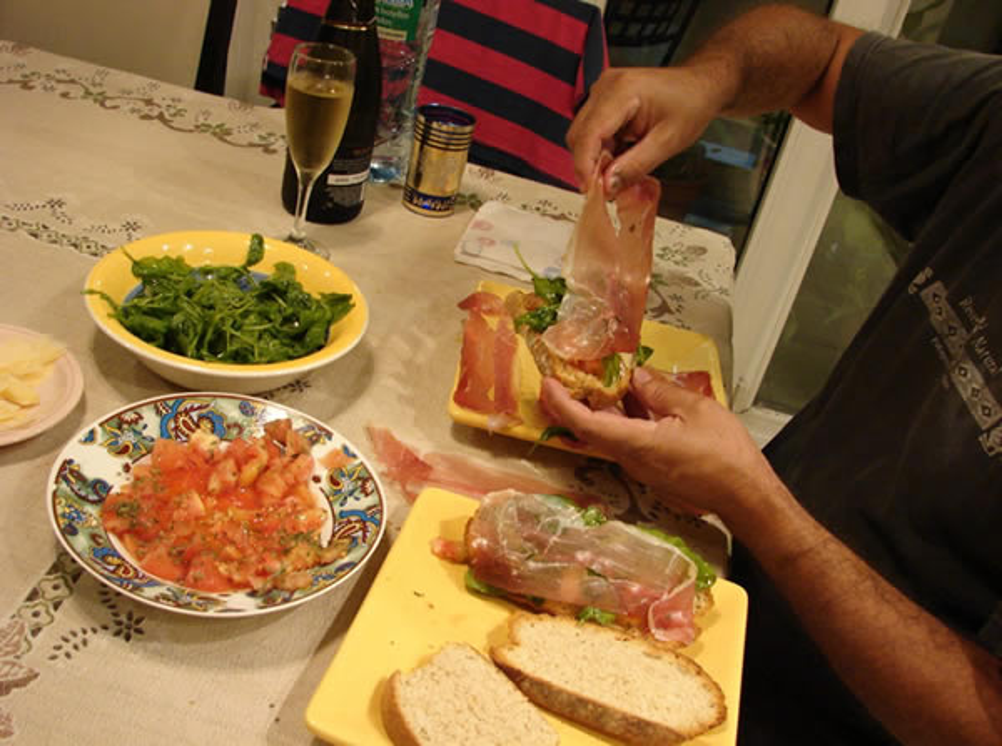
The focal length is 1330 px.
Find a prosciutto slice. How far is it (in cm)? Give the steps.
Pixel: (581, 563)
Opposite edges: (470, 523), (693, 601)
Size in pixels = √((693 − 470)² + (601 − 523)²) = 236 px
Actual size ≈ 15.8 cm
Distance from the camera = focal length × actual size ÷ size in pixels = 1330 × 15.8 ÷ 236 = 89.0 cm
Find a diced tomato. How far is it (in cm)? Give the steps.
Pixel: (224, 513)
Opposite edges: (102, 513), (326, 513)
Size in pixels = 326 − 102 = 224 px
Actual size ≈ 14.4 cm
Distance from the camera = focal length × actual size ÷ size in pixels = 1330 × 14.4 ÷ 224 = 85.5 cm
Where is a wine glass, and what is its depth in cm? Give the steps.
Pixel: (316, 114)
Opposite edges: (298, 242), (326, 44)
Size in pixels = √((326 − 298)² + (242 − 44)²) = 200 px
Actual size ≈ 17.2 cm
Distance from the camera = focal length × actual size ÷ size in pixels = 1330 × 17.2 ÷ 200 = 114.4 cm
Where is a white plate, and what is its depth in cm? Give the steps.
Pixel: (177, 423)
Opposite edges: (50, 486), (384, 509)
Size in pixels = √((384 − 50)² + (509 − 486)²) = 335 px
Actual size ≈ 22.0 cm
Distance from the camera = focal length × actual size ÷ size in pixels = 1330 × 22.0 ÷ 335 = 87.3 cm
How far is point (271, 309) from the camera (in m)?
1.04
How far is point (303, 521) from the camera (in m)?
0.88
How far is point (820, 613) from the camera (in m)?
0.91
